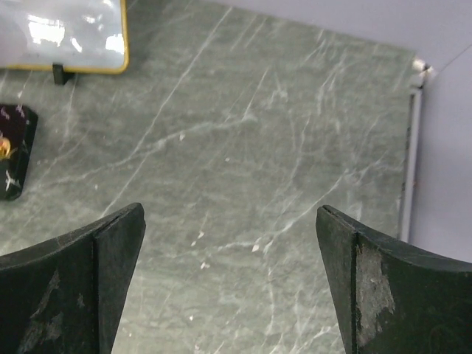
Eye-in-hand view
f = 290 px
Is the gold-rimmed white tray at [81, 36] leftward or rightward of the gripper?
left
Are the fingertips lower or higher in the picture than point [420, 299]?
higher
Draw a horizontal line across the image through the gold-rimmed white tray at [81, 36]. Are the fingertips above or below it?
below
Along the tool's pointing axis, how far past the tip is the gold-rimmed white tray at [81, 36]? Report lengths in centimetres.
33.1
